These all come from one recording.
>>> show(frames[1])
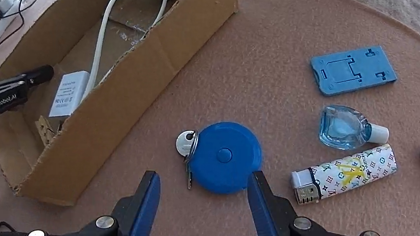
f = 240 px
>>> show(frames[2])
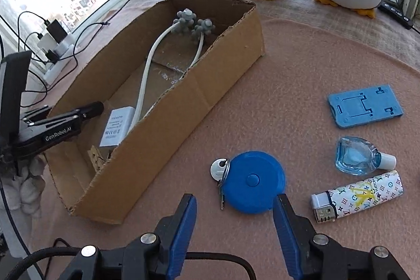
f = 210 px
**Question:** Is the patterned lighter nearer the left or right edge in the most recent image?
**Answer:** right

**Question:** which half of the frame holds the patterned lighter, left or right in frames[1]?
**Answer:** right

